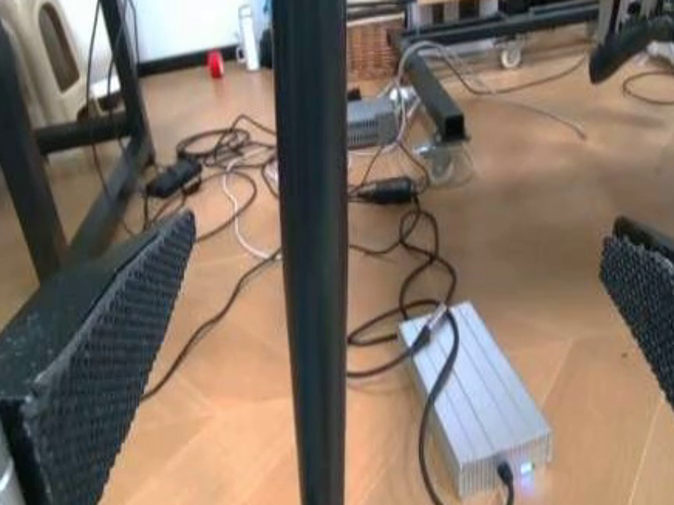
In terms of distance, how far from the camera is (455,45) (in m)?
1.859

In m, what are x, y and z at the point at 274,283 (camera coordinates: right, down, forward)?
(-0.128, 0.047, 1.057)

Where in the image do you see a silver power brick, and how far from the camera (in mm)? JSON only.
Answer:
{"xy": [476, 400], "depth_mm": 699}

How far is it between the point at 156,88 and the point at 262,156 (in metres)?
1.042

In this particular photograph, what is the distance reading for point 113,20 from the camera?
4.852ft

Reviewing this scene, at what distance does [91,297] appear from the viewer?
0.309 ft

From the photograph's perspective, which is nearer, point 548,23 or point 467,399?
point 467,399

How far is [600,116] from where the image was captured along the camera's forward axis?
1451 millimetres

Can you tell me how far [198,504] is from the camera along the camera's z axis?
2.319 ft

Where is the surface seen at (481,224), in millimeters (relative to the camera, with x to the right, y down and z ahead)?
(329, -48, 1118)

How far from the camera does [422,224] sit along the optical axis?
1151mm

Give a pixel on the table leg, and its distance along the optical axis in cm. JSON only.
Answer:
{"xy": [308, 198], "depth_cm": 31.8}

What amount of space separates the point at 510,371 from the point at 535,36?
1.795 m

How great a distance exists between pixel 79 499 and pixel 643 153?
4.779 ft

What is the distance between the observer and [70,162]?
1.765 meters

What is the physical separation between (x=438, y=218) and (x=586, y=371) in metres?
0.471

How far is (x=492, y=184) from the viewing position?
1.247 metres

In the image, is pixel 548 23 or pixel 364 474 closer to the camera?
pixel 364 474

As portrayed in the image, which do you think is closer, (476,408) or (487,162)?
(476,408)
